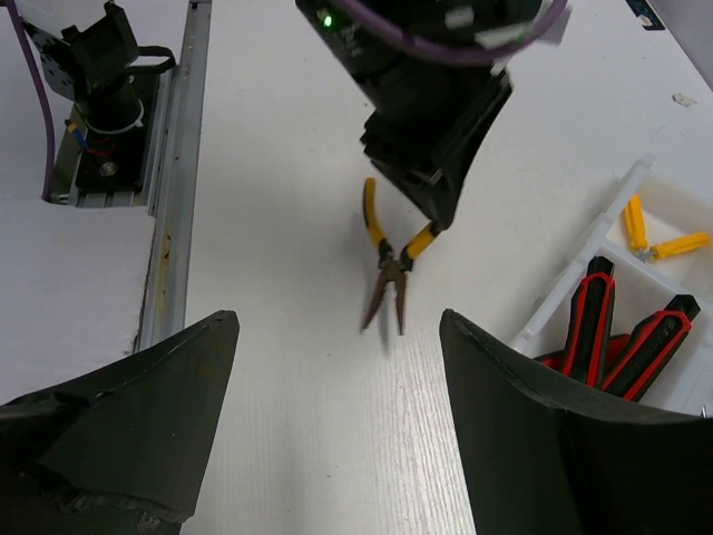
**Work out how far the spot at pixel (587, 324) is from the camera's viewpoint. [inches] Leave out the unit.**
14.4

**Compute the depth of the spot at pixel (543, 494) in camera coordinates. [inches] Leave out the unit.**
2.8

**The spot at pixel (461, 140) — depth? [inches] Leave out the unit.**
11.6

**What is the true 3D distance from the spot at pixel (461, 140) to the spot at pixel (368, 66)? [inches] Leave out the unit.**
3.4

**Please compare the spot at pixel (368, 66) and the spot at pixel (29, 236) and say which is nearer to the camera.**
spot at pixel (368, 66)

